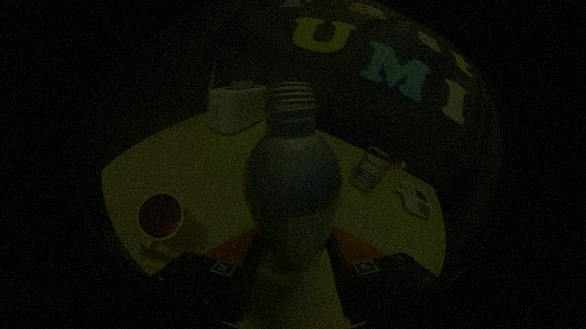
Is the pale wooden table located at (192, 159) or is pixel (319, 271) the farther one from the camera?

the pale wooden table located at (192, 159)

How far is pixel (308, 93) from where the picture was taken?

7.1 cm

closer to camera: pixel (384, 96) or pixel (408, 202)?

pixel (408, 202)

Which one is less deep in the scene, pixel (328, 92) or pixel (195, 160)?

pixel (195, 160)

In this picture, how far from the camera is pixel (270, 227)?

8.5 cm

